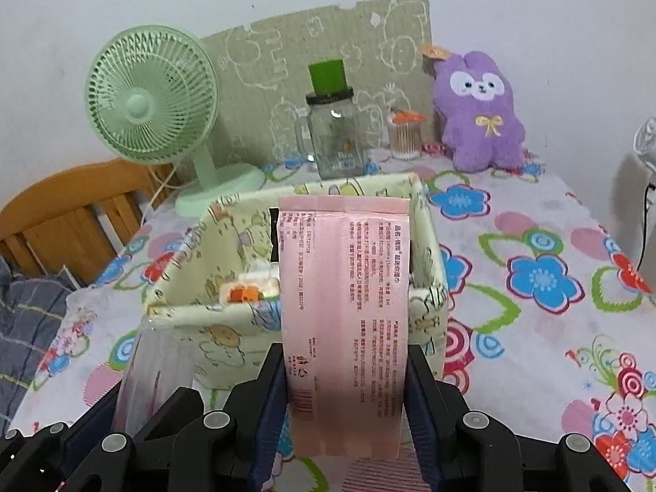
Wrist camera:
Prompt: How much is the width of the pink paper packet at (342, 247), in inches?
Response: Approx. 1.5 inches.

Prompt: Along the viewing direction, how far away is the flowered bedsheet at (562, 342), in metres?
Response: Approx. 0.242 metres.

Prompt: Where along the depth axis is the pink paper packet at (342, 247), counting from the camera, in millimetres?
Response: Approx. 99 millimetres.

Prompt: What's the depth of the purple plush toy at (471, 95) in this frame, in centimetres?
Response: Approx. 46.7 centimetres.

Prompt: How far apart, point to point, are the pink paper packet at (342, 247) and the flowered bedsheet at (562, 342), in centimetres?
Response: Approx. 24.0 centimetres.

